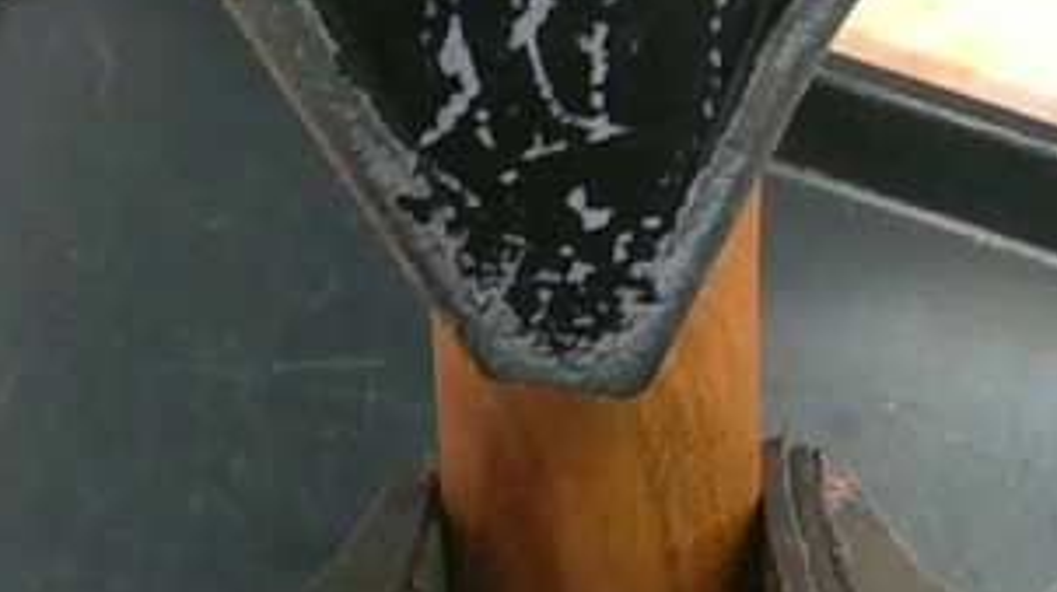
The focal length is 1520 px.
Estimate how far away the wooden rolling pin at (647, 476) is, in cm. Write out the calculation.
True size ~ 2.6 cm
Endpoints: (444, 479), (759, 475)
Size in pixels = sqrt((759 - 444)**2 + (479 - 475)**2) = 315 px
Depth = focal length * true size / size in pixels = 1520 * 2.6 / 315 = 12.5 cm
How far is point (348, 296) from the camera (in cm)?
27.2
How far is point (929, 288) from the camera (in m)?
0.276
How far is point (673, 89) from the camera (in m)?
0.086
